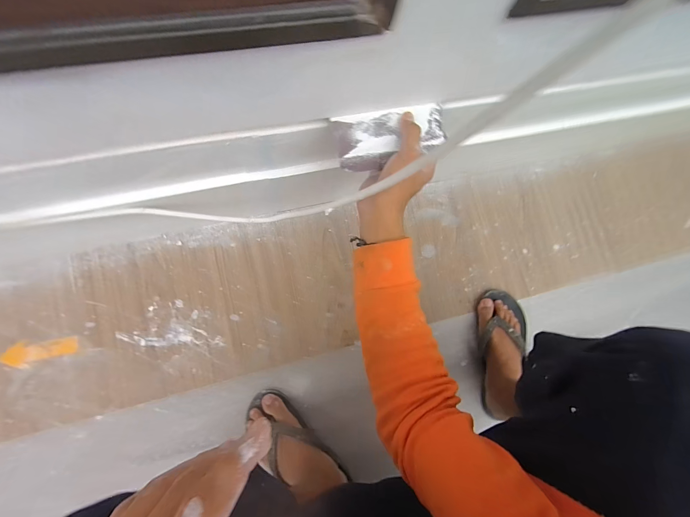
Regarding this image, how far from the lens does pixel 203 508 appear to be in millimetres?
121

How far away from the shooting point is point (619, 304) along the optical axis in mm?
698

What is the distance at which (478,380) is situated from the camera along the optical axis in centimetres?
62.9

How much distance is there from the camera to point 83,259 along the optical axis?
1.844 ft

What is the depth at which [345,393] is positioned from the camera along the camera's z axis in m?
0.588

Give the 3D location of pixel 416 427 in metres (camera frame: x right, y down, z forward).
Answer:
(0.074, 0.175, 0.301)

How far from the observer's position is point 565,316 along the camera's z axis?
67.2 cm

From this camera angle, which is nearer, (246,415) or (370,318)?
(370,318)

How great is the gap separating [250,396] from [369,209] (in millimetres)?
455

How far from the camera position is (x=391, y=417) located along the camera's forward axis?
1.109 ft

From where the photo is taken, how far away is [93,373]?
21.43 inches

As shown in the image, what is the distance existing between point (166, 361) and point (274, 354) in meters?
0.206

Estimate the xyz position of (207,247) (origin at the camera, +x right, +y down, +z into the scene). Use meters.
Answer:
(-0.280, -0.023, 0.591)

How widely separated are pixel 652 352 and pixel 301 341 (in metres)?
0.509

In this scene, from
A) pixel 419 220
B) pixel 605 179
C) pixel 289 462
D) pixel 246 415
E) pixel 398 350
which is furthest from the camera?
pixel 605 179

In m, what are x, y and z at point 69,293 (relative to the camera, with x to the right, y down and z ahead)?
(-0.527, 0.067, 0.555)

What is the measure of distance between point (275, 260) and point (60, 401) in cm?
45.9

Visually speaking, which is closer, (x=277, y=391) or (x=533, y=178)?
(x=277, y=391)

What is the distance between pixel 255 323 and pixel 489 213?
1.921 feet

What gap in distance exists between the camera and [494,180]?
2.280 feet

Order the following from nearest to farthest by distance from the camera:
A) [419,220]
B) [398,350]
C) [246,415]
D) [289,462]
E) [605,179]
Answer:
[398,350]
[289,462]
[246,415]
[419,220]
[605,179]

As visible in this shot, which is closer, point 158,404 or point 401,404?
point 401,404

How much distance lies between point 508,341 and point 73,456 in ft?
2.827
